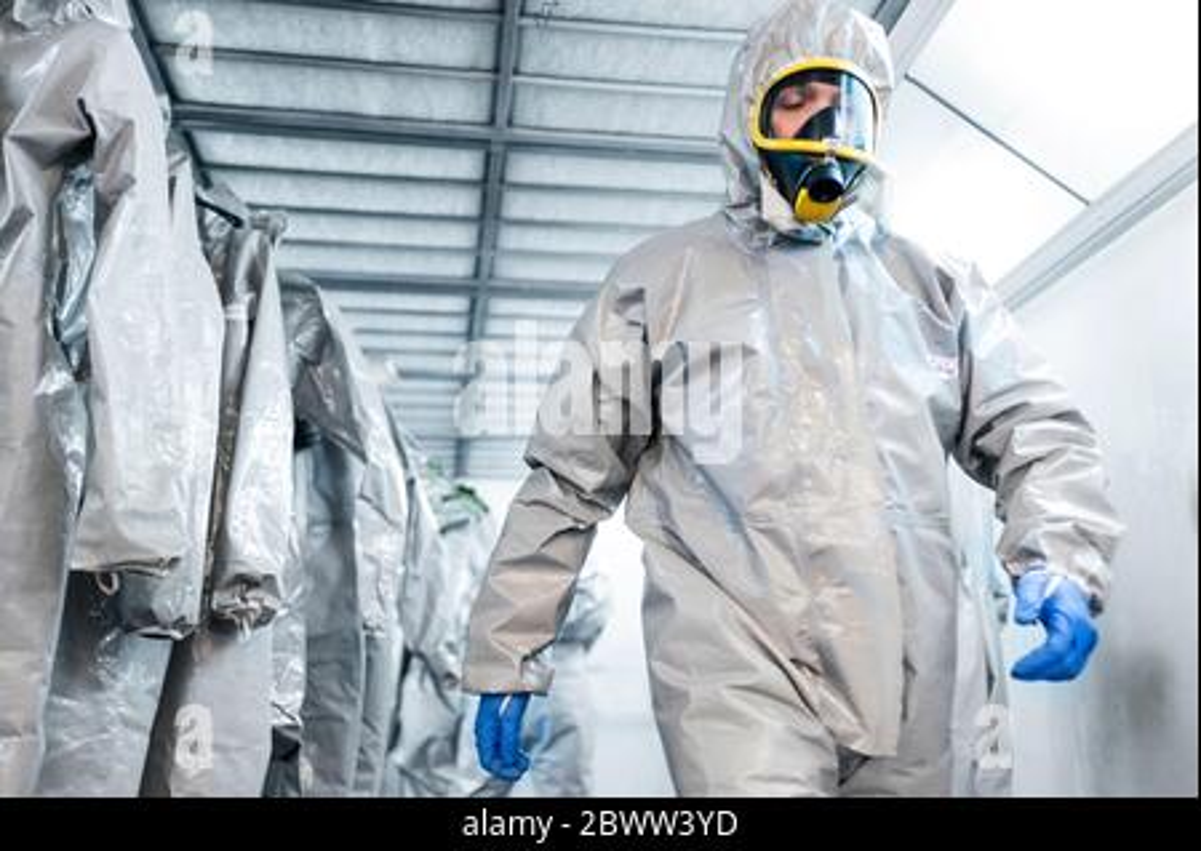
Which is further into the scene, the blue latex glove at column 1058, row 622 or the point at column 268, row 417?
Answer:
point at column 268, row 417
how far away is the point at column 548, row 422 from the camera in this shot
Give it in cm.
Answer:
227.1
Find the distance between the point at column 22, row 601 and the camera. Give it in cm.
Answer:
200.7
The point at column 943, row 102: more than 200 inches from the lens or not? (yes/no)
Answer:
No
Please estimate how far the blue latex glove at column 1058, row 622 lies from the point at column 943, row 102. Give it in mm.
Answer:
1196
